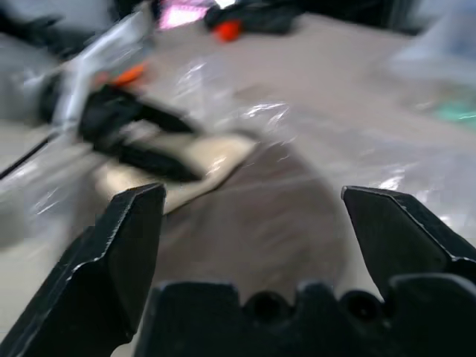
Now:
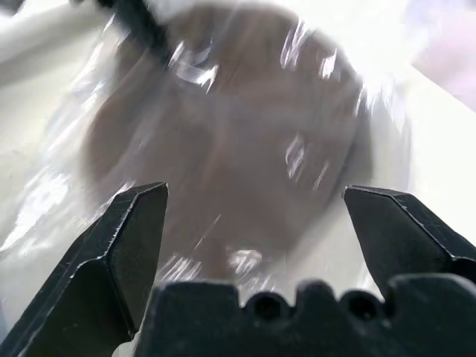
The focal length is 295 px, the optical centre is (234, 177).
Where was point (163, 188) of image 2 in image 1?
on the gripper
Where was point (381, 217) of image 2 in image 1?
on the gripper
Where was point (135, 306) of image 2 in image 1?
on the gripper
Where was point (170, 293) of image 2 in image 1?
on the gripper
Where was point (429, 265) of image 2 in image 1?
on the gripper
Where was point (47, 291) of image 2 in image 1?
on the gripper
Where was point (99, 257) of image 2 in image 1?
on the gripper
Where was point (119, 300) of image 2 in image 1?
on the gripper
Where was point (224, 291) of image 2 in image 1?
on the gripper
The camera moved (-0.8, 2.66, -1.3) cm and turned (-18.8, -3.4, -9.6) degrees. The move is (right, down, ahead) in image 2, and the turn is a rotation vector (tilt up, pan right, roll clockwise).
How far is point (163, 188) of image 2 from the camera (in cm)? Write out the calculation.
In image 1: it moves with the camera, so can't triangulate
Depth ≈ 9.7 cm
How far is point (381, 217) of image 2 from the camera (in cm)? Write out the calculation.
In image 1: it moves with the camera, so can't triangulate
Depth ≈ 8.0 cm
